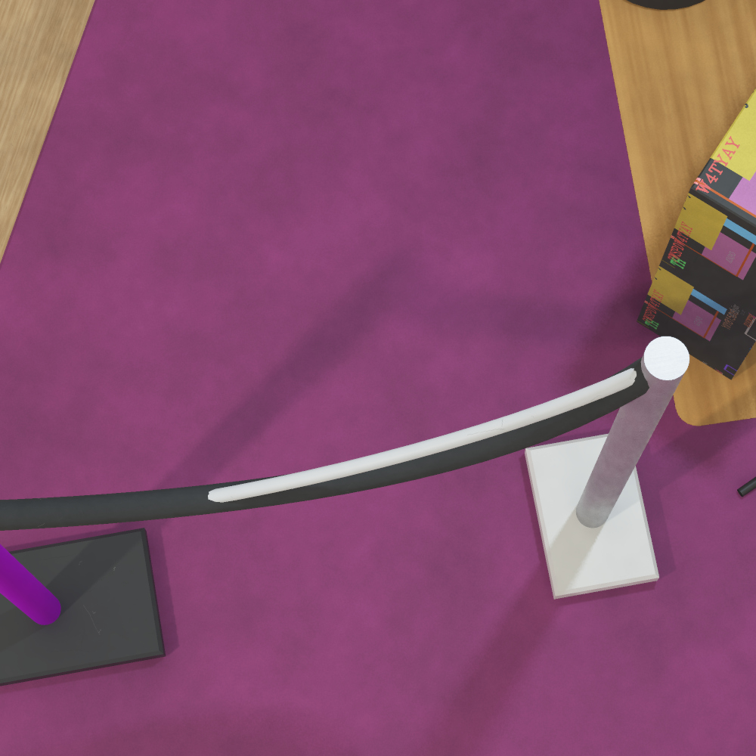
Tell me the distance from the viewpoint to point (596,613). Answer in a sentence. The depth of point (596,613) is 1.157 m.
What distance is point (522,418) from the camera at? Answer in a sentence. From where the picture was taken, point (522,418) is about 0.896 m away.
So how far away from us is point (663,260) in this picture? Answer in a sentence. The range from the camera to point (663,260) is 1.083 m.
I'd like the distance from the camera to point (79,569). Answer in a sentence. In camera coordinates, point (79,569) has a depth of 1.150 m.
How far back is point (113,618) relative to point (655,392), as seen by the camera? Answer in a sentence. Taking point (655,392) as the reference, point (113,618) is farther away by 0.284 m.
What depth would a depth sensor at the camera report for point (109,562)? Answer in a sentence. From the lens, point (109,562) is about 1.151 m away.
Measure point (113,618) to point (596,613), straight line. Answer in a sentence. The direct distance between point (113,618) and point (596,613) works out to 0.260 m.
